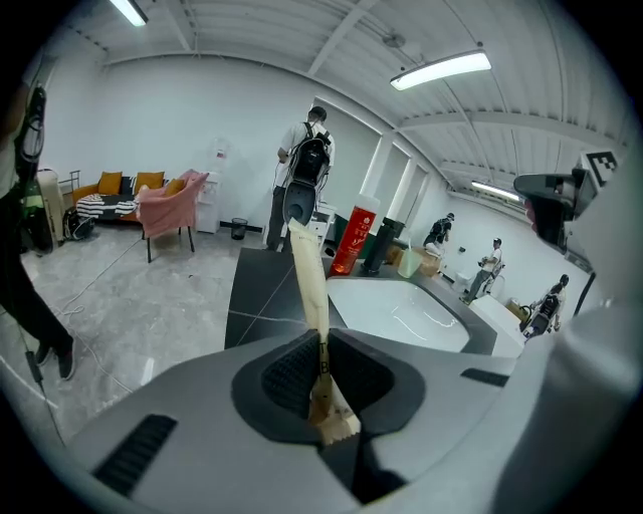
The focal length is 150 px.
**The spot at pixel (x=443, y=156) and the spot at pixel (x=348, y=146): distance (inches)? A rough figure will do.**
97 in

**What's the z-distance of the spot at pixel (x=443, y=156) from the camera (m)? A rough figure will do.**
2.67 m

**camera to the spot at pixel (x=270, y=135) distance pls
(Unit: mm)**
1892 mm

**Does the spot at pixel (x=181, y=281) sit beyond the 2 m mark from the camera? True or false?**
False

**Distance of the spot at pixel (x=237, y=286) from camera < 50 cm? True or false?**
True

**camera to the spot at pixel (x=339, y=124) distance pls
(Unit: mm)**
2224 mm

